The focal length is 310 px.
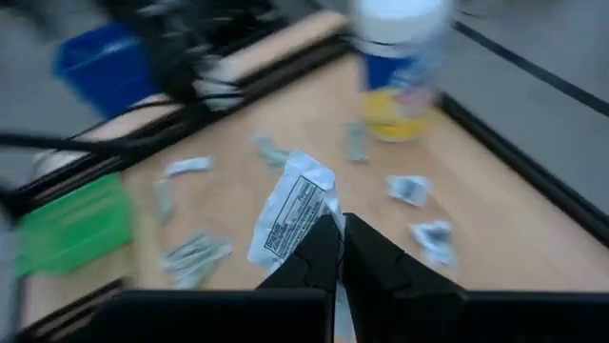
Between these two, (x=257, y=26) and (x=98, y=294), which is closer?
(x=98, y=294)

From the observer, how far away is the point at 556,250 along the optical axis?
0.351 m

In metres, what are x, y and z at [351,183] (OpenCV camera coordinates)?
(0.068, 0.015, 0.462)

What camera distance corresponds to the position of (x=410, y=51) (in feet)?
1.145

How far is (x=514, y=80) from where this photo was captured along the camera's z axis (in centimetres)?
152.7

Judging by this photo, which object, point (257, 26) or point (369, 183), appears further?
point (257, 26)

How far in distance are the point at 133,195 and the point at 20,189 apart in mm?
228

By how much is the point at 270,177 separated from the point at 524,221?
35.2 centimetres

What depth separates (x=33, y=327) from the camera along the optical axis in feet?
1.282

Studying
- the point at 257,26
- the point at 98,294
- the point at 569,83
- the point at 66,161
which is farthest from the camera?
the point at 257,26

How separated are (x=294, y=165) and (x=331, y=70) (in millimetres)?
538

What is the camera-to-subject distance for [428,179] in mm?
438

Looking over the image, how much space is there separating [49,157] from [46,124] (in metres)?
1.986

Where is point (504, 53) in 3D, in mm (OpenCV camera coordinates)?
(1063, -639, 1643)

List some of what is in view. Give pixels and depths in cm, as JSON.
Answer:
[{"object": "white sachet", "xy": [292, 214], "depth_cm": 11.7}]

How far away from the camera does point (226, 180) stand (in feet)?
1.698

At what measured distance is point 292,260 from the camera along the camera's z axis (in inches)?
2.75

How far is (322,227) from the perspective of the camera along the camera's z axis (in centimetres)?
9.2
